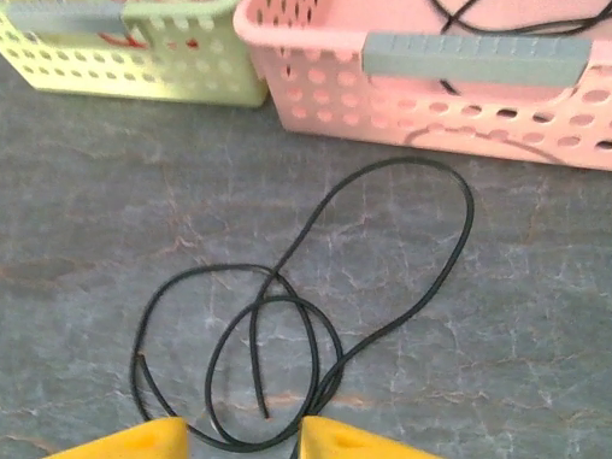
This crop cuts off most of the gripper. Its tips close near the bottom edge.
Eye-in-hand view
**Question:** distance gripper fingertips→the pink basket at x=321, y=12 (inches)? No need to be exact.
**Answer:** about 12 inches

**Question:** State the lateral offset of the yellow basket at x=42, y=22 with respect to the gripper tips. I need it in inches. No need to be exact.
**Answer:** left 4 inches

**Question:** find the forward offset of the yellow basket at x=42, y=22 from the fingertips along the gripper's pointing direction
I need it in inches. No need to be exact.
**Answer:** about 9 inches

